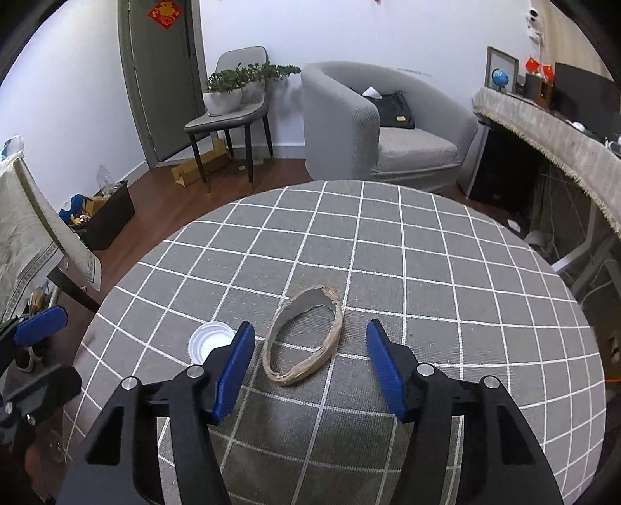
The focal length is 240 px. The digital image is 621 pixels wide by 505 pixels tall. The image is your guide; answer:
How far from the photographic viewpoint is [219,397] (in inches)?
2.64

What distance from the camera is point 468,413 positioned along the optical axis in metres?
0.058

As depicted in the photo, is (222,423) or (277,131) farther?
(277,131)

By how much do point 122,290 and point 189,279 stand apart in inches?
2.96

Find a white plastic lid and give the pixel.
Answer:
(210, 344)

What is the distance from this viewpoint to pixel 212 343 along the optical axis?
132 millimetres

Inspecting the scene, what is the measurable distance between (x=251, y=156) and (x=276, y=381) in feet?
3.952

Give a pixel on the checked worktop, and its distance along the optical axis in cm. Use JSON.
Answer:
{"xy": [466, 272], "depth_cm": 16.5}

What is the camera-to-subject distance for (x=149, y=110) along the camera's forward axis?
148.2 cm

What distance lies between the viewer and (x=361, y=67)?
91.2cm

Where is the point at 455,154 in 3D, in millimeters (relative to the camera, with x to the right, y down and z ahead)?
(658, -485, 848)

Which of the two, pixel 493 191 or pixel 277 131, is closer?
pixel 493 191

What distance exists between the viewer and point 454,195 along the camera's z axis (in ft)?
3.984

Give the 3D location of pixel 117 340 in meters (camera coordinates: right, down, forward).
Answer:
(-0.148, 0.061, 0.131)

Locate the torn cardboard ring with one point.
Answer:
(303, 336)

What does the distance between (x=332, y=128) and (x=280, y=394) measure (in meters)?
0.820

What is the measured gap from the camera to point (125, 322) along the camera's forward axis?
0.143 m

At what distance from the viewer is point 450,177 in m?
0.931

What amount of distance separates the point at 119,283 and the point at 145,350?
86 millimetres
